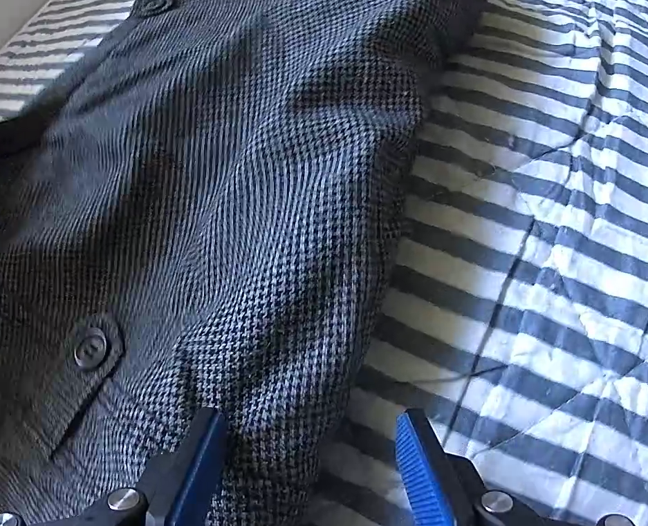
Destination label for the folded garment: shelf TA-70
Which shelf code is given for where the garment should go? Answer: Shelf TA-70
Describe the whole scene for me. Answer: A dark grey garment with a small black-and-white check and round buttons lies on a quilted cover with blue-grey and white stripes. Two gripper fingers with blue pads reach in from the bottom, open around the garment's edge. Light falls on the striped cover to the right.
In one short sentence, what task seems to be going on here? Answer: The gripper seems to be about to handle or fold a piece of clothing.
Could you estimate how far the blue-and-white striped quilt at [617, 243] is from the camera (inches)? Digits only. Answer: 6.3
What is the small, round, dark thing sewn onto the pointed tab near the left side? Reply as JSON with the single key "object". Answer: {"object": "button"}
